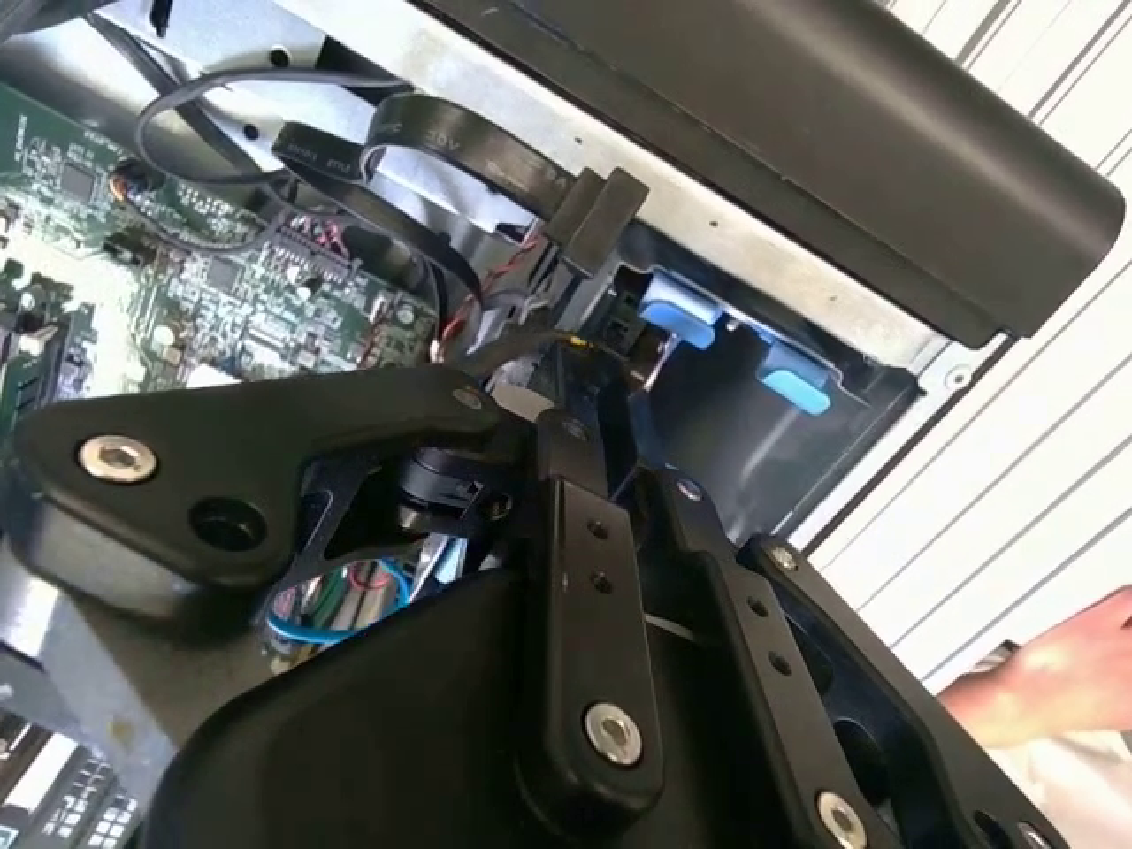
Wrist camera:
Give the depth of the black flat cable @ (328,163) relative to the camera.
138 mm
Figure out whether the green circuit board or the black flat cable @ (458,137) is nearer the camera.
the black flat cable
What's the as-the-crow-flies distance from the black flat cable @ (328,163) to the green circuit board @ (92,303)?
213 mm
